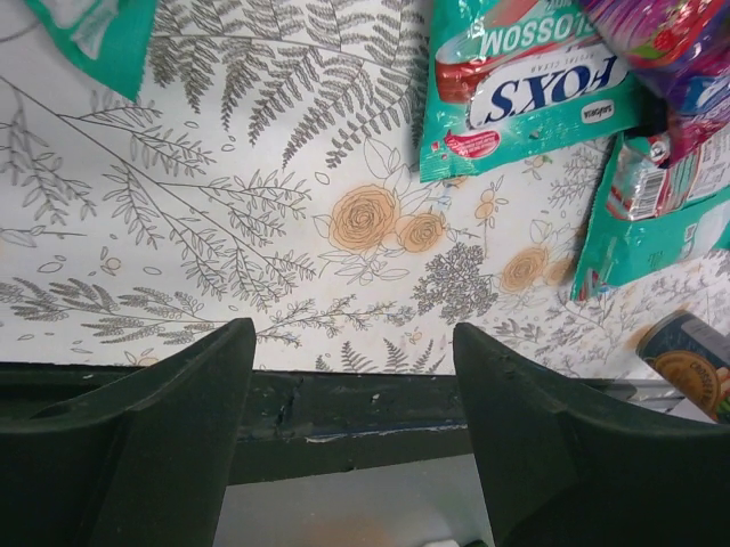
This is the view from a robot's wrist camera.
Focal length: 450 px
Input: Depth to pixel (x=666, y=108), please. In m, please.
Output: Around 0.242m.
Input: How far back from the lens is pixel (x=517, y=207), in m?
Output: Close to 0.279m.
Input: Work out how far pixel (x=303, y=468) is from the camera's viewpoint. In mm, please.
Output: Around 369mm.
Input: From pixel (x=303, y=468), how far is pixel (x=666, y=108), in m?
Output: Around 0.353m.
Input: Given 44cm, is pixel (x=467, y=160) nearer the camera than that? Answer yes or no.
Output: yes
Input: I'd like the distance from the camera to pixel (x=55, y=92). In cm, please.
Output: Its depth is about 15.1cm.
